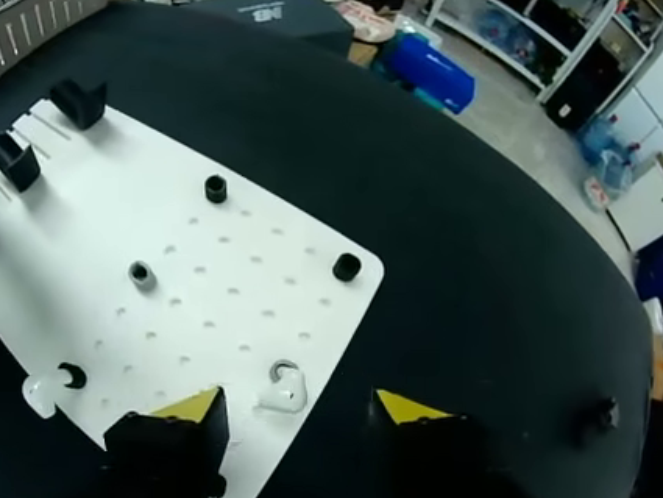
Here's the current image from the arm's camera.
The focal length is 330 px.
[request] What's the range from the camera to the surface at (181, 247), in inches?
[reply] about 6.0 in
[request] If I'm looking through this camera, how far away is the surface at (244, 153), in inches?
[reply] about 7.9 in
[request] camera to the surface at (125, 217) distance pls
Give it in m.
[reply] about 0.152 m
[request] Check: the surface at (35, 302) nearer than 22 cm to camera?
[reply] yes
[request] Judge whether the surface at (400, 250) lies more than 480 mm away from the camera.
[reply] no
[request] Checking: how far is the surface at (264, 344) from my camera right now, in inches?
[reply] about 5.7 in
